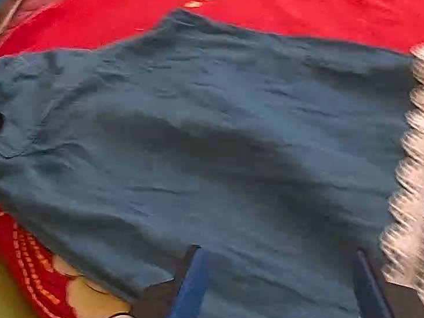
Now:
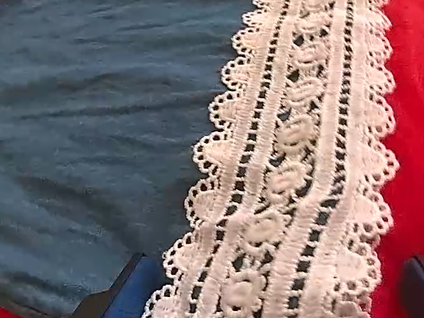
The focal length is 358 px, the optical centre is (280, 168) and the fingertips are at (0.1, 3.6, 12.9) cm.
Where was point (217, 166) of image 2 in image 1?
[402, 256]
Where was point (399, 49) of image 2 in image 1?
out of view
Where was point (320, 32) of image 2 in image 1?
out of view
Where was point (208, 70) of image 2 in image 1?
[383, 166]
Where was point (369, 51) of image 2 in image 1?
out of view
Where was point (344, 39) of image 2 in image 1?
out of view
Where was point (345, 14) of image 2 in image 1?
out of view
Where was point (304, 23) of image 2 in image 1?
out of view
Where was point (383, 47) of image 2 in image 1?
out of view
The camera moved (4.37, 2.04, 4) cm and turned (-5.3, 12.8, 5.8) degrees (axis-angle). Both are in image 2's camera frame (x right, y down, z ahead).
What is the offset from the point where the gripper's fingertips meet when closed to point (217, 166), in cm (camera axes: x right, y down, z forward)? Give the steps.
Match in image 1: (402, 256)
Lens distortion: too large to triangulate
Depth ≈ 12.0 cm
Right of the camera = (x − centre x) × depth / focal length = (217 − 280) × 12.0 / 358 = -2.1 cm
Down from the camera = (y − centre y) × depth / focal length = (166 − 168) × 12.0 / 358 = -0.1 cm
Offset = (right, down, depth) − fingertips = (-2.1, -0.1, 12.0) − (0.1, 3.6, 12.9) = (-2.2, -3.7, -0.9) cm
Between the fingers? no
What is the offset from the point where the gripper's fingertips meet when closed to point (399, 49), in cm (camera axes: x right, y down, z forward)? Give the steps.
Match in image 1: out of view, so can't triangulate
Depth ≈ 14.9 cm
Right of the camera ≈ 5.4 cm
Down from the camera ≈ -5.4 cm
Offset = (right, down, depth) − fingertips = (5.4, -5.4, 14.9) − (0.1, 3.6, 12.9) = (5.3, -9.0, 2.0) cm
Between the fingers? no
